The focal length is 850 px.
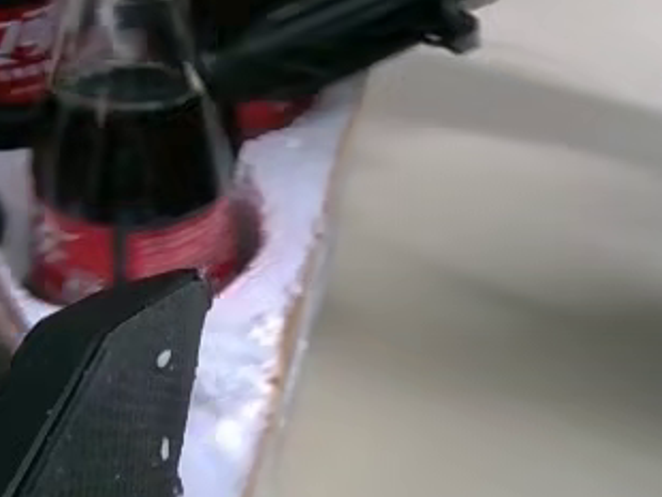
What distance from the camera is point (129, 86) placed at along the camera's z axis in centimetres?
19.8

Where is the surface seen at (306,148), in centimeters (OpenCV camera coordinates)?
(-0.7, -3.3, 27.6)

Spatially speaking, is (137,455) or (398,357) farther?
(398,357)

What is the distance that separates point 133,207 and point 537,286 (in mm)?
200

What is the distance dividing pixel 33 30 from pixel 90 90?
0.10 m

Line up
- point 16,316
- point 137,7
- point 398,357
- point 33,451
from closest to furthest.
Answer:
point 33,451 → point 16,316 → point 137,7 → point 398,357

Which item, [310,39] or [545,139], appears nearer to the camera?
[310,39]

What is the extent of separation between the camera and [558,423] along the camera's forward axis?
0.31 meters

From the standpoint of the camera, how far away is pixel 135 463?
8.1 cm

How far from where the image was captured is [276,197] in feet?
0.85

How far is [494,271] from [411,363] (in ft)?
0.21

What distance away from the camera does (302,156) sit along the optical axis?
273mm

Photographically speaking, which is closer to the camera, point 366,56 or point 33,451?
point 33,451

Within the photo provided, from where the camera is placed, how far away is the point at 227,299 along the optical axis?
238 millimetres

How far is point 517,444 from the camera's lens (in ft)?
0.98

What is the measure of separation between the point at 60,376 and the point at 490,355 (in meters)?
0.27

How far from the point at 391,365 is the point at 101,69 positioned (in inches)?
6.63

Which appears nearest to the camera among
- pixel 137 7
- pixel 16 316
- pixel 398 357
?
pixel 16 316

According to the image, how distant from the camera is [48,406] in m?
0.07

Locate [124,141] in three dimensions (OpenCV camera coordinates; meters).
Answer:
(-0.048, -0.025, 0.203)

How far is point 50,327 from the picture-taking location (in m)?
0.08

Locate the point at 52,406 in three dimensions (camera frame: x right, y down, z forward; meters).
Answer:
(-0.022, 0.012, 0.068)

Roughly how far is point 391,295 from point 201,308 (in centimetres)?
24.3
